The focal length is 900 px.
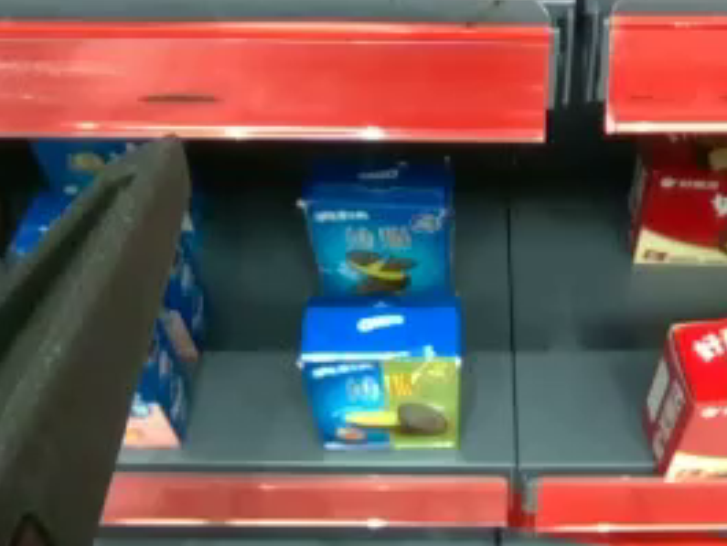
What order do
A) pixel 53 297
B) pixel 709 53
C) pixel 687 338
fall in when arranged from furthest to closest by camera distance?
pixel 687 338, pixel 709 53, pixel 53 297

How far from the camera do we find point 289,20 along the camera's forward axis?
313mm

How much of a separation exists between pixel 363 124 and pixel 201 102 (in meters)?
0.06

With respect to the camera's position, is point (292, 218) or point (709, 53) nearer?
point (709, 53)

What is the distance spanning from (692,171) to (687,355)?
143 millimetres

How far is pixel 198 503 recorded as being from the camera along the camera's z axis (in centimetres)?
62.0

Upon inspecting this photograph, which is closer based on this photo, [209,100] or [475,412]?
[209,100]

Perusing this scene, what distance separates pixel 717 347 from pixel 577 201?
0.21 metres

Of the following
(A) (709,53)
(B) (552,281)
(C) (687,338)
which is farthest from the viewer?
(B) (552,281)

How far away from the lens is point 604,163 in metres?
0.71

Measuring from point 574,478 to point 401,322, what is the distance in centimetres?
17.1

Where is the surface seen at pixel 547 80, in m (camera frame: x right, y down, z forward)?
(0.066, -0.069, 0.315)

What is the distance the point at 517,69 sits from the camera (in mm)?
311

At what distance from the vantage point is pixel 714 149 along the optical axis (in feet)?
1.91

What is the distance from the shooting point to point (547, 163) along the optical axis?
0.71 metres

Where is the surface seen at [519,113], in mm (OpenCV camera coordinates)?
(57, -58, 320)

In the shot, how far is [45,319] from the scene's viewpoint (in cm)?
9.6

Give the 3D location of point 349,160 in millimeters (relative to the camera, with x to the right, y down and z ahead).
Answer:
(-7, -75, 599)

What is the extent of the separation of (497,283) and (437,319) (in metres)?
0.16

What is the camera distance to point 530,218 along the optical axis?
0.69 metres

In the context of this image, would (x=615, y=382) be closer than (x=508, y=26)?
No

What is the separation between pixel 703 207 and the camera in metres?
0.60

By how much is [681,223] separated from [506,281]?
0.438 feet
